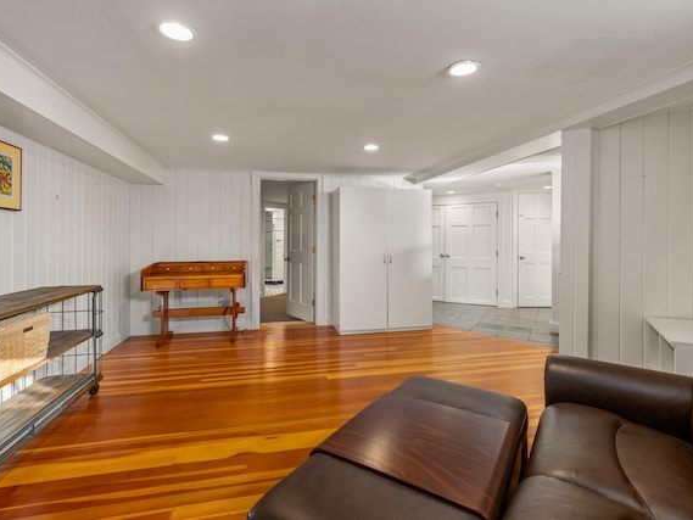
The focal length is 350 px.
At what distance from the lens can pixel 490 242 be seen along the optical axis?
6.56 m

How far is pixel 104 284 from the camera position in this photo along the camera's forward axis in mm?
3639

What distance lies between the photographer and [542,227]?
635 cm

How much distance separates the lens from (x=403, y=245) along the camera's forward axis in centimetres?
468

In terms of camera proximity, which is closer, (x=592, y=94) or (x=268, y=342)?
(x=592, y=94)

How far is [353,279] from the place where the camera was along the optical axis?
14.8ft

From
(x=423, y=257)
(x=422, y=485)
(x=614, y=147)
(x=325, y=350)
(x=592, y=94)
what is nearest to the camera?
(x=422, y=485)

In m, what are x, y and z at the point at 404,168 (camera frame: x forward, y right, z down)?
(4.52, 0.75, -1.18)

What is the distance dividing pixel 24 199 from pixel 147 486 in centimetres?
212

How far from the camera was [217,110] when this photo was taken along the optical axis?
2540 millimetres

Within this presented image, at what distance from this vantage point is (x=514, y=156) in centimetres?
362

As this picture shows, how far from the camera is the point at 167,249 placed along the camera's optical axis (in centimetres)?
444

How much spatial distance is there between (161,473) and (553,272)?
5052mm

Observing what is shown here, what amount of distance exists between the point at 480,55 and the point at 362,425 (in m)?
1.87

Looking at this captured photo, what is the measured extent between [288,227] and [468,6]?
461 cm

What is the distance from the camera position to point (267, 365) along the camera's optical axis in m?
3.30

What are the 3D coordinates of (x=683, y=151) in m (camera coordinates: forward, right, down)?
(2.51, 2.40, -0.77)

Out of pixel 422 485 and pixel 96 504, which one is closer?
pixel 422 485

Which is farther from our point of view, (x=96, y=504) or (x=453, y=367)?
(x=453, y=367)

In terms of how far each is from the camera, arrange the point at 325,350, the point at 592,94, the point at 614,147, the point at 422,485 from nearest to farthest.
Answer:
the point at 422,485 < the point at 592,94 < the point at 614,147 < the point at 325,350

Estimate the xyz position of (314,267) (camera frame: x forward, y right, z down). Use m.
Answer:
(4.93, -0.45, 0.10)

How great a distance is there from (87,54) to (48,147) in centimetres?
133

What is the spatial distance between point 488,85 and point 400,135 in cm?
108
